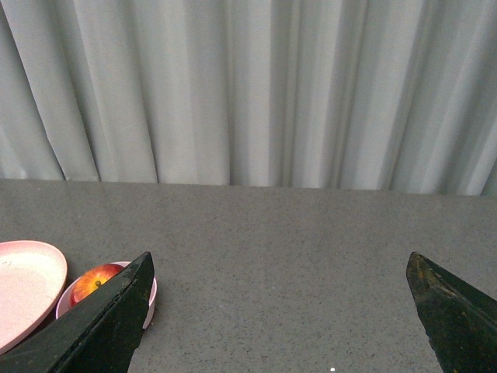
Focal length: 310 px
Operator: How far forward along the gripper's axis does the bowl @ column 64, row 297 sit relative to the gripper's fingertips?
Robot: For the fingertips to be even with the bowl @ column 64, row 297, the arm must advance 0.198 m.
Operator: Current distance from fingertips to the apple @ column 97, row 276?
Robot: The Euclidean distance from the gripper fingertips to the apple @ column 97, row 276 is 0.367 m.
Operator: I need to line up with the bowl @ column 64, row 297. How far sideways?
Robot: The sideways correction needed to align the end effector with the bowl @ column 64, row 297 is 0.248 m left.
Operator: From the wrist camera's point of view, how high or low is the bowl @ column 64, row 297 relative to the gripper's aim?
Robot: According to the wrist camera, the bowl @ column 64, row 297 sits relative to the claw's center line at 0.250 m down.
